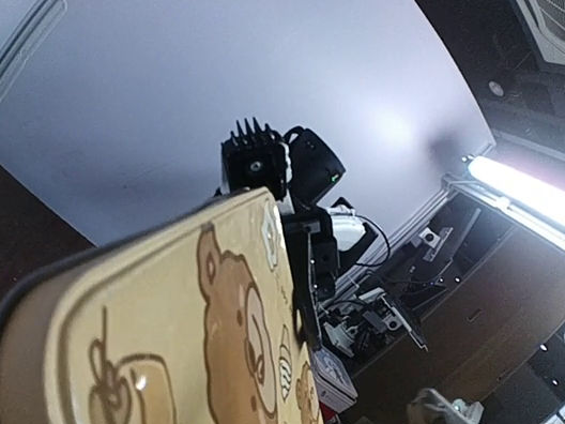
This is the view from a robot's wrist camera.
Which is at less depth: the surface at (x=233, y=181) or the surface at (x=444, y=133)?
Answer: The surface at (x=233, y=181).
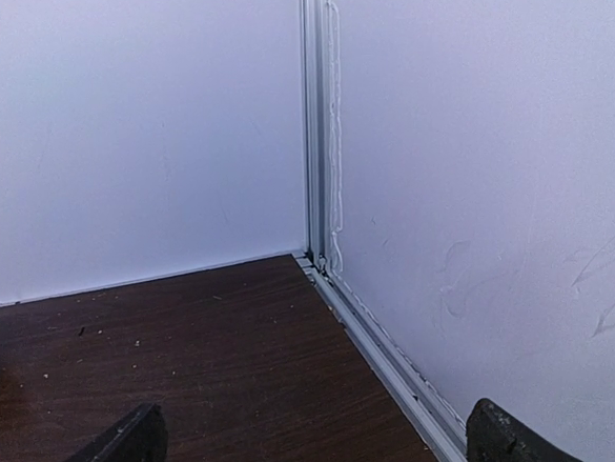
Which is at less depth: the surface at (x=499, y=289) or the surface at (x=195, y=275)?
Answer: The surface at (x=499, y=289).
